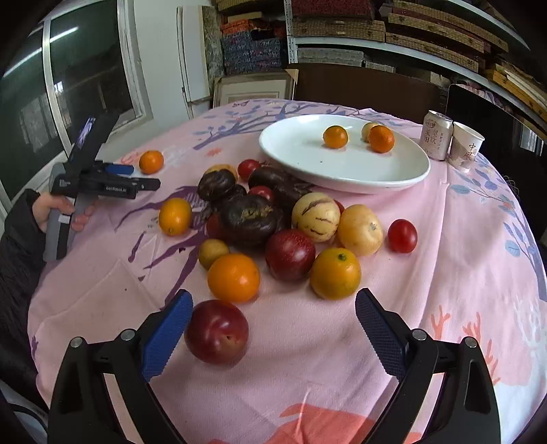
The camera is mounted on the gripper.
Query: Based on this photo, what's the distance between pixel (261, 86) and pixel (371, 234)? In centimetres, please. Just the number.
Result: 134.6
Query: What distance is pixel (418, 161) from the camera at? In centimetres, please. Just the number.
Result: 24.3
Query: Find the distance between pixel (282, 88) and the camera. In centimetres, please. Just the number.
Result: 105.4
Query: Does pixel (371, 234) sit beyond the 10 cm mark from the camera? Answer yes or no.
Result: Yes
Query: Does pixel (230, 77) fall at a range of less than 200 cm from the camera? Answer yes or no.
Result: Yes
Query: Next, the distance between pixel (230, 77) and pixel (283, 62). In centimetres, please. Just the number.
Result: 38.8
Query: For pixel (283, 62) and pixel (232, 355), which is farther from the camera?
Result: pixel (283, 62)
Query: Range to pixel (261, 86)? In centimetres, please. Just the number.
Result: 110.7
